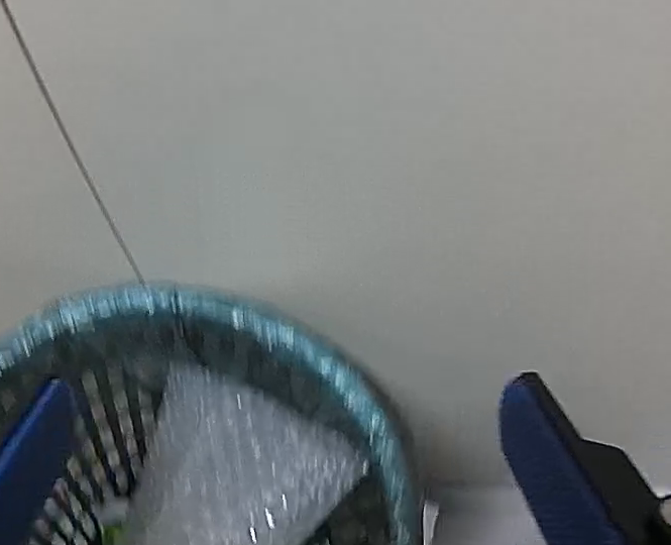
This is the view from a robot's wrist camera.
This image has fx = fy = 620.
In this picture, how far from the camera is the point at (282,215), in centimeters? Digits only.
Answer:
28.1
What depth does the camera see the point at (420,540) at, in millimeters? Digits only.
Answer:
277
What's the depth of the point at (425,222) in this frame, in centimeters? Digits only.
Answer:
27.1
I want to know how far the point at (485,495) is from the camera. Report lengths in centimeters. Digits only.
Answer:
69.6
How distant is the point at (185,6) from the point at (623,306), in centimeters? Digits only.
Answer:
25.9
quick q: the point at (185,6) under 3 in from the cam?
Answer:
No.
